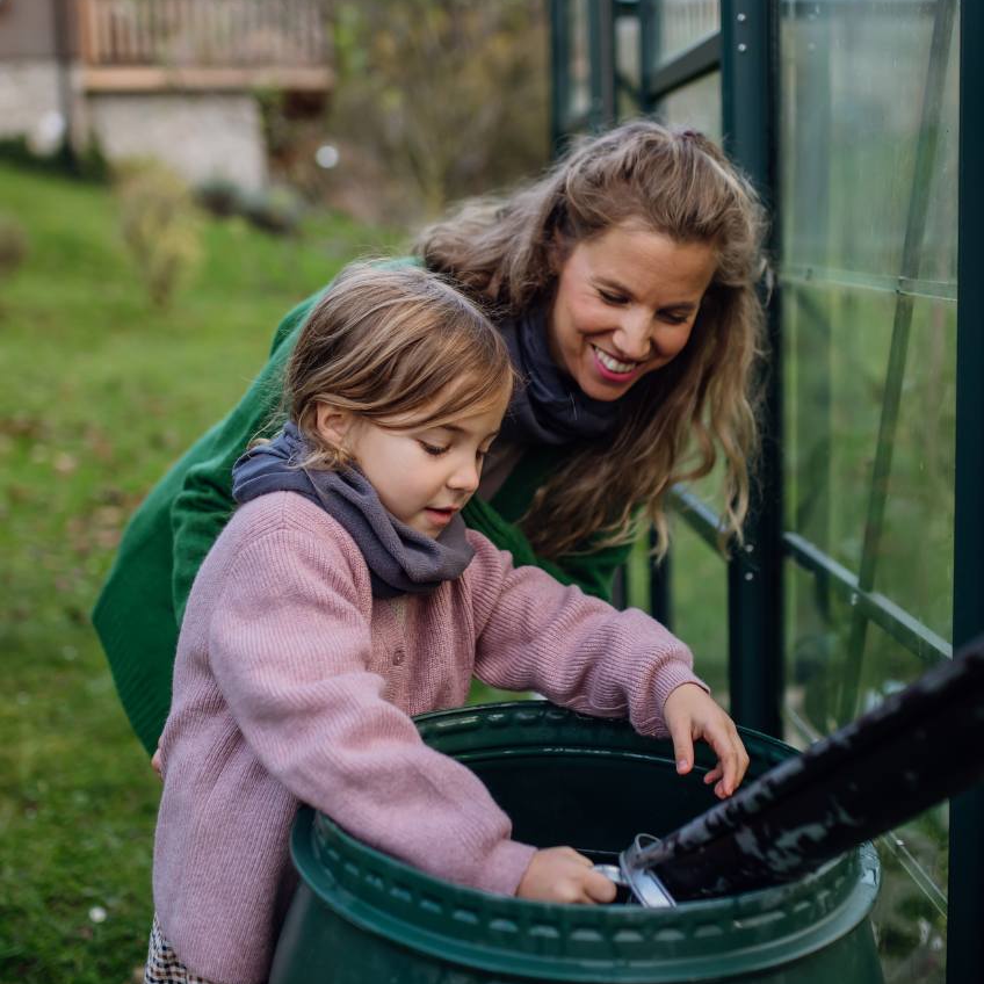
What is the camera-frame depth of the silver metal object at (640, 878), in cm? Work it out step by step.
Edges: (627, 848), (675, 906)
Real size across the line of sight ≈ 7.8 cm
Size in pixels = √((675 - 627)² + (906 - 848)²) = 75 px
Focal length ≈ 1350 px
Depth = focal length · real size / size in pixels = 1350 · 7.8 / 75 = 140.4 cm
